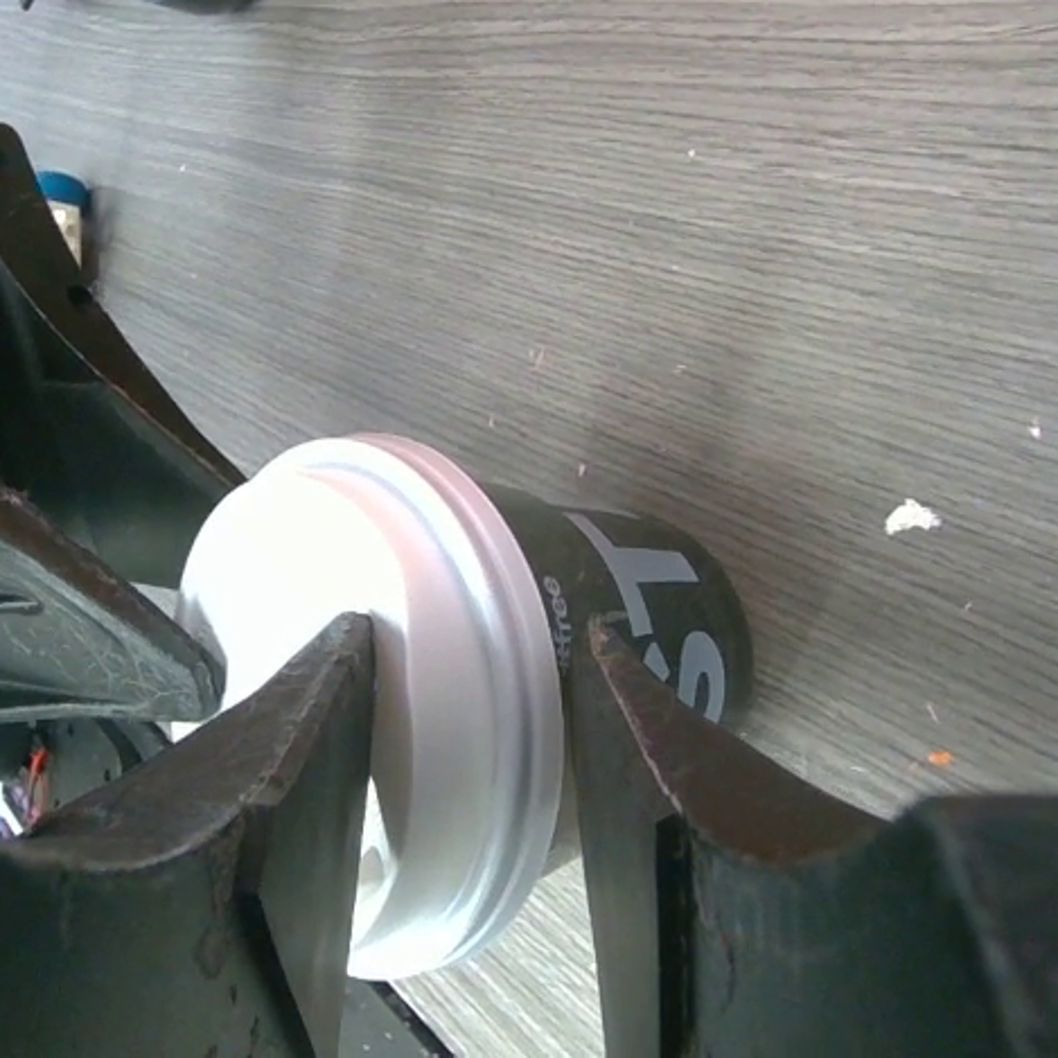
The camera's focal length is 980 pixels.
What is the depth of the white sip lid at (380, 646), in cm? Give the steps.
Physical size: about 8.1 cm
Endpoints: (286, 452), (511, 917)
Apparent size = sqrt((511 - 286)^2 + (917 - 452)^2) = 517 px
Depth = focal length * physical size / apparent size = 980 * 8.1 / 517 = 15.4 cm
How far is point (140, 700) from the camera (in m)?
0.175
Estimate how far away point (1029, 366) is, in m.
0.174
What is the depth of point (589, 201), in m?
0.244
